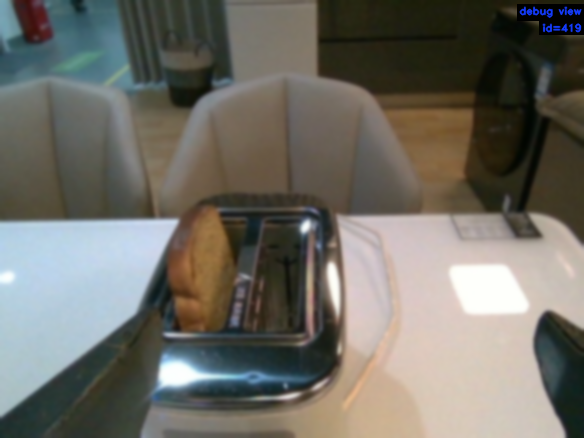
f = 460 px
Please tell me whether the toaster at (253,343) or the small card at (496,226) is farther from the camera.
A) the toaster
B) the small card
B)
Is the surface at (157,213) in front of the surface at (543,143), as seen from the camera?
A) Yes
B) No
A)
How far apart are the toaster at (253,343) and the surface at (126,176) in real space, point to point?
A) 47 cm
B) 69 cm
B)
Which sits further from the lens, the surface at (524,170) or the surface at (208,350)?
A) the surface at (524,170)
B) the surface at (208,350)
A)
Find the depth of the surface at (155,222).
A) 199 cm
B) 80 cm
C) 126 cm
B)
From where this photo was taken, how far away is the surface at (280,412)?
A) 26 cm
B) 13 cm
A)
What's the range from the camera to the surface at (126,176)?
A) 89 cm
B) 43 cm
A)
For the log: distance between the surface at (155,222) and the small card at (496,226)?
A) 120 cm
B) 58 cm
B)
